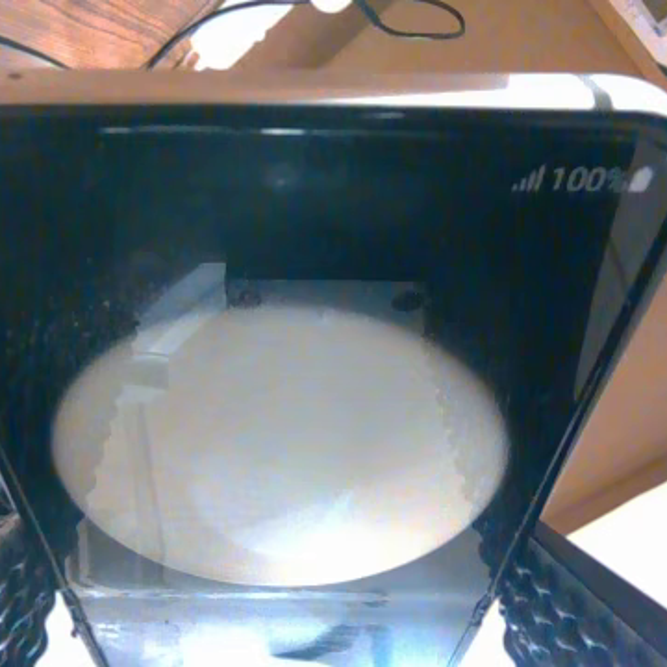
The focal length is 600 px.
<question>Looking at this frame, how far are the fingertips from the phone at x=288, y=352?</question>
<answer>4.3 cm</answer>
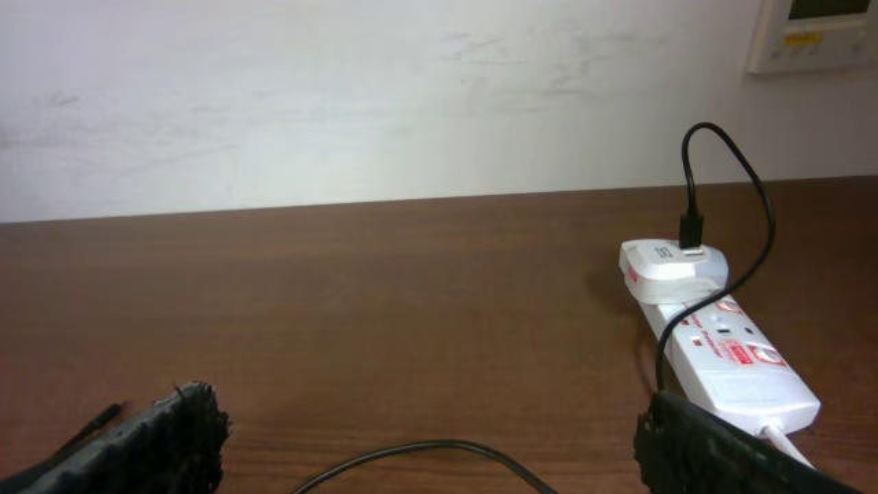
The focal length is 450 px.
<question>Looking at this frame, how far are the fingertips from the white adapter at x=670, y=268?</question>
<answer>34.0 cm</answer>
